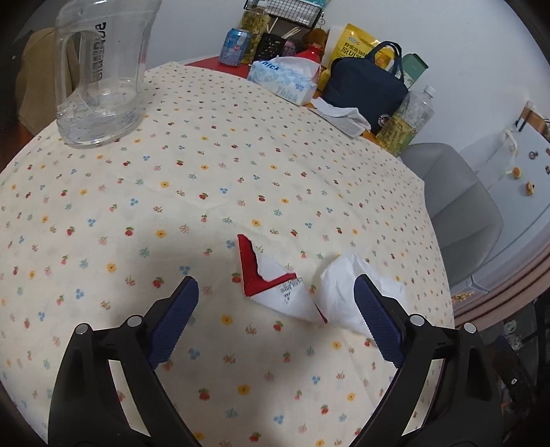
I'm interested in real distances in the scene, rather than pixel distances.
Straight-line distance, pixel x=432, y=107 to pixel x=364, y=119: 20.2 centimeters.
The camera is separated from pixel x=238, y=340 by 12.2 centimeters.
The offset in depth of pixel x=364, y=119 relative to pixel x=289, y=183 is 26.5 centimeters.
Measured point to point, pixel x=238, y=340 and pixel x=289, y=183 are 16.9 centimeters apart.
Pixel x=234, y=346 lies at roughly 11.9 centimeters from the camera.
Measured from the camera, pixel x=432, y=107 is 37.1 centimeters away.
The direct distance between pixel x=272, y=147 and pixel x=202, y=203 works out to 13.2 centimeters.
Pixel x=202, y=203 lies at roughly 17.4 centimeters from the camera.
